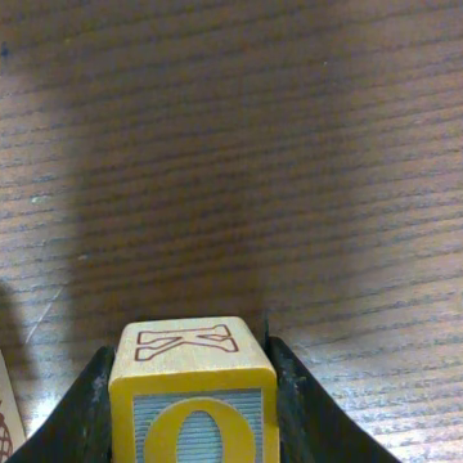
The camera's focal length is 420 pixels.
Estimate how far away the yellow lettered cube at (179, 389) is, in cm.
7.6
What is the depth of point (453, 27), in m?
0.094
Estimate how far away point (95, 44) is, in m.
0.097
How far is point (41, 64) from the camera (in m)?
0.098
